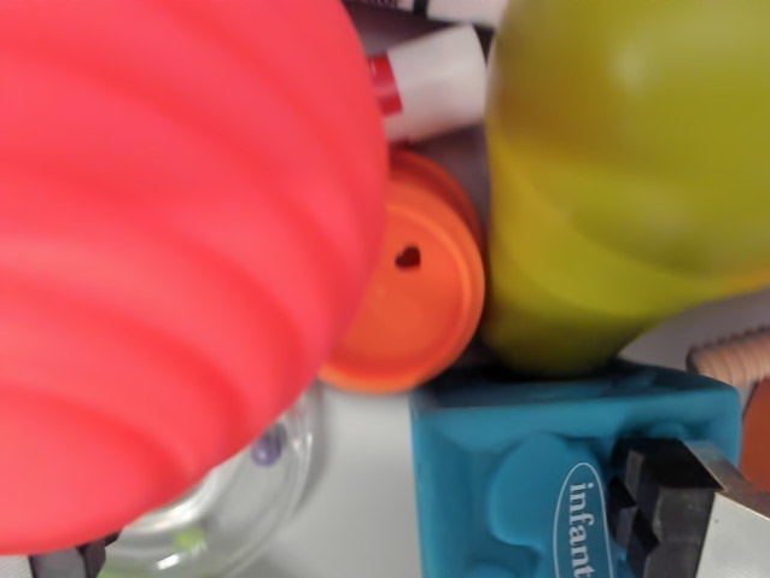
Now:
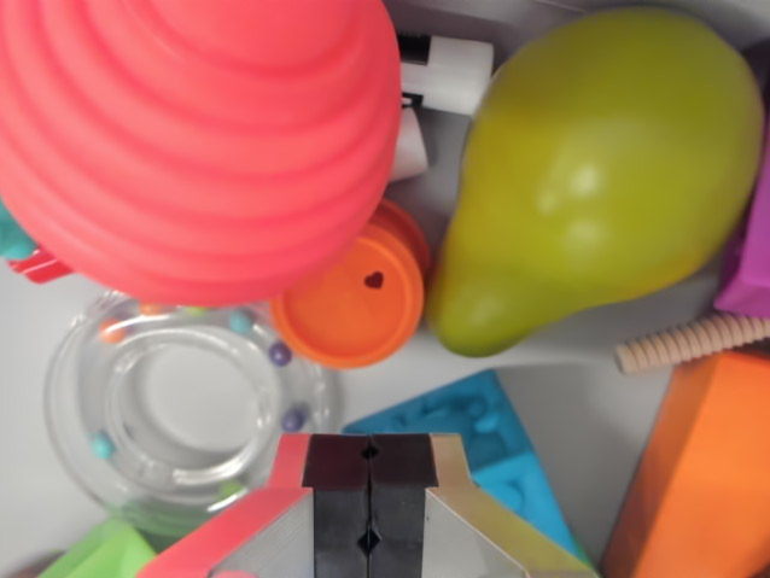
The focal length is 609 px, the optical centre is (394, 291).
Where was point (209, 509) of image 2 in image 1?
[161, 561]
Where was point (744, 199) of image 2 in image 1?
out of view
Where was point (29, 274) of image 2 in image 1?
out of view
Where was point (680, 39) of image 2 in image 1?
out of view
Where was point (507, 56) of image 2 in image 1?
out of view
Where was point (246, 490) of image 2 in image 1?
[209, 537]
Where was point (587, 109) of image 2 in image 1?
out of view
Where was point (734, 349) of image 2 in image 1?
out of view
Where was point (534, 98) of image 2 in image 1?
out of view
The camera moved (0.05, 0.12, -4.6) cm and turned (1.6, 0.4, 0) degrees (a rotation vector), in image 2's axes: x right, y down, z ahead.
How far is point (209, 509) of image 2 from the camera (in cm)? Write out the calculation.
Same point in image 1: (161, 561)
Lens distortion: small
With the camera's turn undone = (161, 561) rotated by (-1.6, -0.4, 0) degrees = (153, 582)
Parallax in y = 582 - 509 = 73 px
Pixels from centre = 582 - 291 = 291 px
Depth = (focal length × move down - pixels from centre × move ahead) / parallax = (609 × 0.12 - 291 × (-4.6)) / 73 = (73.08 - (-1338.6)) / 73 = 1411.68 / 73 = 19.3 cm
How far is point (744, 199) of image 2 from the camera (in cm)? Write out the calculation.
Same point in image 1: out of view, so can't triangulate
Depth ≈ 12.7 cm
